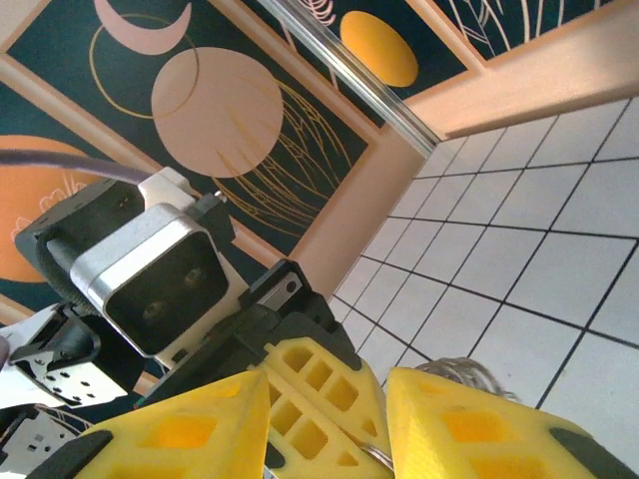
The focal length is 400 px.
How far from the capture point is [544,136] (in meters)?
0.567

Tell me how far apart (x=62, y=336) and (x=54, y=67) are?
631mm

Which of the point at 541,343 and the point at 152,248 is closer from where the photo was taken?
the point at 152,248

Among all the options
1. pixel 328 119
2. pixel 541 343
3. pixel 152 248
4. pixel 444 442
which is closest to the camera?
pixel 444 442

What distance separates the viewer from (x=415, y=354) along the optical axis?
1.670ft

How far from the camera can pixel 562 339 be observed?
14.23 inches

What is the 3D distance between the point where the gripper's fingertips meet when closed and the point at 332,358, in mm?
61

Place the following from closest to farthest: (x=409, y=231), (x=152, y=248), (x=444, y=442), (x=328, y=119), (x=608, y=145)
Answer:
(x=444, y=442) < (x=152, y=248) < (x=608, y=145) < (x=409, y=231) < (x=328, y=119)

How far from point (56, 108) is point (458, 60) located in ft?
2.282

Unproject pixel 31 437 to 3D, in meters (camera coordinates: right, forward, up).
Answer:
(-0.302, 0.410, -0.203)

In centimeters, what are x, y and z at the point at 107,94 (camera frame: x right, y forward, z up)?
(-38.5, 71.1, 27.2)

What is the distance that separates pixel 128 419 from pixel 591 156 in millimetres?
557

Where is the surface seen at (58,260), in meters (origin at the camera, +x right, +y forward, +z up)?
(-0.136, 0.203, -0.009)

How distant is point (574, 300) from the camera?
37.5cm

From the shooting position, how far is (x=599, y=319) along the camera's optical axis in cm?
34.6

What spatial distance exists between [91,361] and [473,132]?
0.745 metres

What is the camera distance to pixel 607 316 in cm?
34.2

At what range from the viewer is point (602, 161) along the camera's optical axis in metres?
0.452

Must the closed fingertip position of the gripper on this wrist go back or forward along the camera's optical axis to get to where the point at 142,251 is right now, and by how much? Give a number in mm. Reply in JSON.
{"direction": "forward", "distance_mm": 33}

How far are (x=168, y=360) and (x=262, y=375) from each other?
0.105 m

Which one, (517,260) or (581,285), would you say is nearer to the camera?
(581,285)

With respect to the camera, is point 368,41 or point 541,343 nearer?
point 541,343

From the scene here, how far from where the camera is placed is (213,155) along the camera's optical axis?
78.0cm

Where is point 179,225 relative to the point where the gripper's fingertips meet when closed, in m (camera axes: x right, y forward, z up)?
(-0.049, 0.040, 0.041)

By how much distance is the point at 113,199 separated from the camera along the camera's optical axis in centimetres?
20.4

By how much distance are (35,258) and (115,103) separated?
24.09 inches

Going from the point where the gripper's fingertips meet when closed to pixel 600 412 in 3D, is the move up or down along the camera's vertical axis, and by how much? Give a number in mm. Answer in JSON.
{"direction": "down", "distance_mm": 96}
